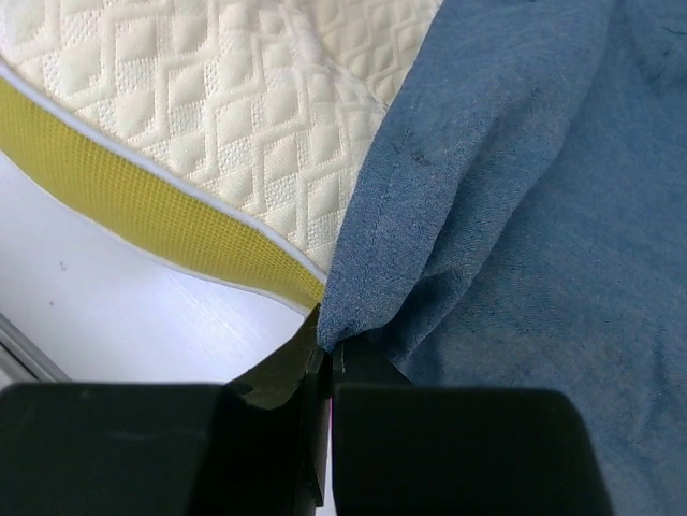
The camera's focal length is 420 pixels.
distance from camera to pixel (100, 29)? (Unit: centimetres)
The depth is 10.9 centimetres.
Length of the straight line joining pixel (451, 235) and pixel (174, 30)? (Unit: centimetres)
Estimated: 10.0 centimetres.
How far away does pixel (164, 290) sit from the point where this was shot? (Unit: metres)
Roughly 0.404 metres from the viewpoint.
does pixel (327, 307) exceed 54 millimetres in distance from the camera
yes
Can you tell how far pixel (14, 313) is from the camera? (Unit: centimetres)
About 42.3 centimetres.
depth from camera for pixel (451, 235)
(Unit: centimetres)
About 13.4 centimetres.
